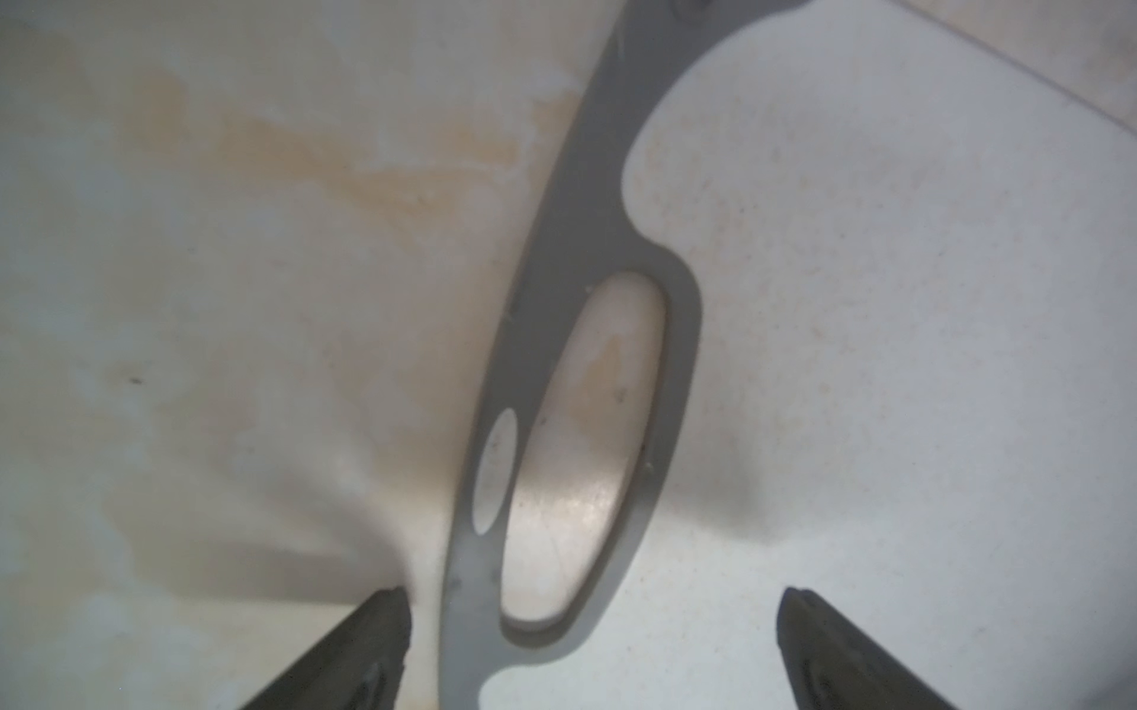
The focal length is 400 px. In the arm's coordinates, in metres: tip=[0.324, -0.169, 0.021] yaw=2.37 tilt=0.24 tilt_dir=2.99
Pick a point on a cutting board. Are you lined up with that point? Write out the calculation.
Cutting board: pixel (274, 173)
Spot straight below the gripper: (572, 574)
Gap right in the image ≈ -0.048 m
Gap up in the image ≈ 0.086 m
Image right, in the arm's axes = (cos(yaw), sin(yaw)) = (cos(2.37), sin(2.37)) = (-0.717, 0.697)
Image up, in the arm's axes = (-sin(yaw), cos(yaw)) = (-0.697, -0.717)
Move = gap right * image right + gap up * image up = -0.048 * (-0.717, 0.697) + 0.086 * (-0.697, -0.717) = (-0.026, -0.095) m
New position = tip + move = (0.324, -0.169) + (-0.026, -0.095) = (0.298, -0.264) m
Length of the move = sqrt((-0.026)^2 + (-0.095)^2) = 0.098 m
Lined up (within 0.02 m)? 0.098 >= 0.02, so no
